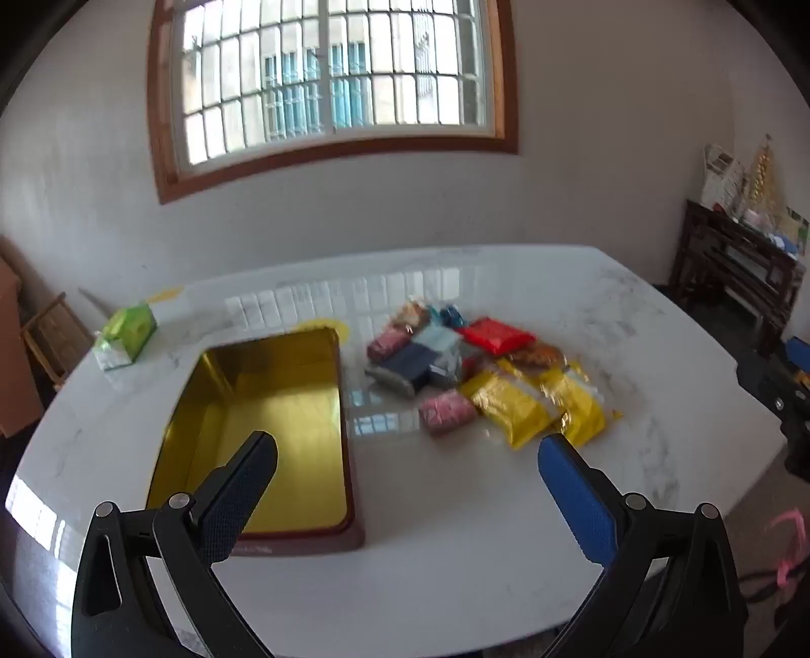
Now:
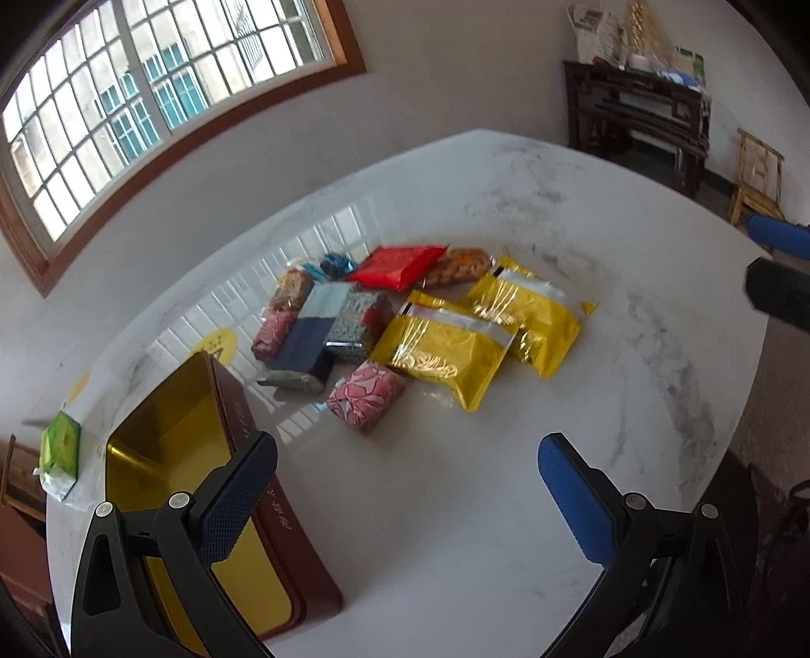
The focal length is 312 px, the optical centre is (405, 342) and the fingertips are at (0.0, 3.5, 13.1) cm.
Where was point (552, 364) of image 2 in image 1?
[578, 442]
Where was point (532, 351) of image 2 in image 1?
[568, 428]
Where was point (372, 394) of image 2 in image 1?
[453, 412]
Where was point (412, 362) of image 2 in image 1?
[486, 403]
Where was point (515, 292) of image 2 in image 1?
[571, 386]
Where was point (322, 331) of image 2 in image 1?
[428, 358]
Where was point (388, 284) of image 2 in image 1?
[487, 346]
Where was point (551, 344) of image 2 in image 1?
[582, 428]
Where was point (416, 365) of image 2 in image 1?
[489, 406]
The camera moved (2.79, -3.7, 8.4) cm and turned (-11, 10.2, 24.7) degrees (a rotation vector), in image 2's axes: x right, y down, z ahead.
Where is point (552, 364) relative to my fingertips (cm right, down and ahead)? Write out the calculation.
Same point in image 1: (578, 442)
Lens distortion: large, but it mostly cancels out here
Without the rotation = (578, 442) rotated by (11, -10.2, -24.7) degrees = (521, 314)
Disparity in y = 314 - 364 = -50 px
Pixels from centre = 314 - 342 = -28 px
Depth = (focal length * move down - pixels from centre * move ahead) / disparity = (312 * (-3.7) - (-28) * 8.4) / (-50) = (-1154.4 - (-235.2)) / (-50) = -919.2 / (-50) = 18.4 cm
Right of the camera ≈ 9.5 cm
Down from the camera ≈ 1.4 cm
Offset = (right, down, depth) - fingertips = (9.5, 1.4, 18.4) - (0.0, 3.5, 13.1) = (9.5, -2.1, 5.3) cm
If I closed now, would that point be between the fingertips? no
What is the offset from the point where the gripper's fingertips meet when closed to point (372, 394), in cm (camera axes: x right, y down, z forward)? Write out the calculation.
Same point in image 1: (453, 412)
Lens distortion: small
Without the rotation = (453, 412) rotated by (11, -10.2, -24.7) degrees = (410, 338)
Disparity in y = 338 - 394 = -56 px
Pixels from centre = 338 - 342 = -4 px
Depth = (focal length * move down - pixels from centre * move ahead) / disparity = (312 * (-3.7) - (-4) * 8.4) / (-56) = (-1154.4 - (-33.6)) / (-56) = -1120.8 / (-56) = 20.0 cm
Right of the camera = (x - centre x) * depth / focal length = (372 - 405) * 20.0 / 312 = -2.1 cm
Down from the camera = (y - centre y) * depth / focal length = (394 - 342) * 20.0 / 312 = 3.3 cm
Offset = (right, down, depth) - fingertips = (-2.1, 3.3, 20.0) - (0.0, 3.5, 13.1) = (-2.1, -0.2, 6.9) cm
If I closed now, would that point be between the fingertips? no
